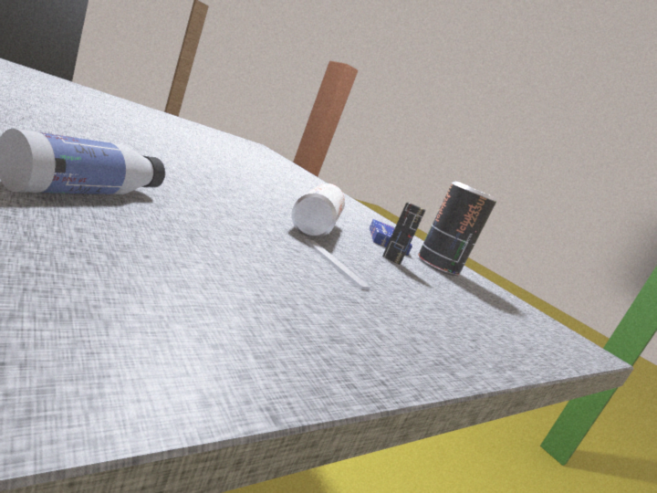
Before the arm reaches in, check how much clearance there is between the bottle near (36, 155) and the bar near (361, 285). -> 15.8 cm
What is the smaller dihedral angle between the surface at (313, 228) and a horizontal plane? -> 90 deg
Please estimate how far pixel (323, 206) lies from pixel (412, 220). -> 12.0 cm
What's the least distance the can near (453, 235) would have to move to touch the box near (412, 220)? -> 6.3 cm
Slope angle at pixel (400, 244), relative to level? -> 90 deg
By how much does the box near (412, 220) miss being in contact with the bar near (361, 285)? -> 10.9 cm
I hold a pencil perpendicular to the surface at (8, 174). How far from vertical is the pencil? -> 90 deg
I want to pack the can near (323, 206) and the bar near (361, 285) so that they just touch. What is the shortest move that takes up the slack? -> 1.2 cm
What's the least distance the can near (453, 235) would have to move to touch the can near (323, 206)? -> 12.7 cm
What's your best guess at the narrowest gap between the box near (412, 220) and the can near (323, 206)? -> 7.1 cm
